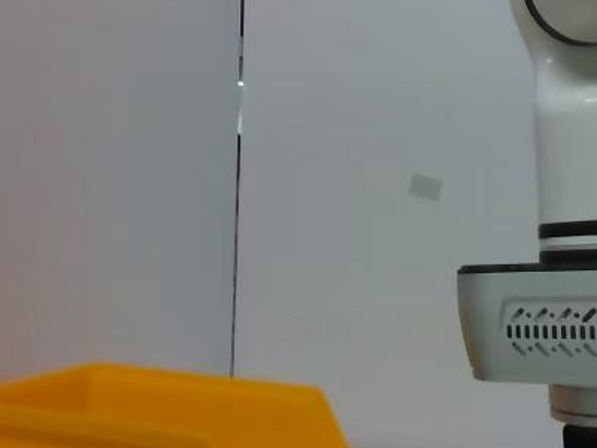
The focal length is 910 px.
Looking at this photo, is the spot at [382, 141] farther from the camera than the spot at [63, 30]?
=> yes
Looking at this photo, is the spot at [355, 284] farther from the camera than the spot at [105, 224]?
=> yes
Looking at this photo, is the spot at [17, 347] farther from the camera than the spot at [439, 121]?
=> no
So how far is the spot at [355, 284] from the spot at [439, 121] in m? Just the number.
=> 0.176
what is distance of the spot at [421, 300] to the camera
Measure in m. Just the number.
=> 0.857
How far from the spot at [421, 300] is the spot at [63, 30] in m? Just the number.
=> 0.398
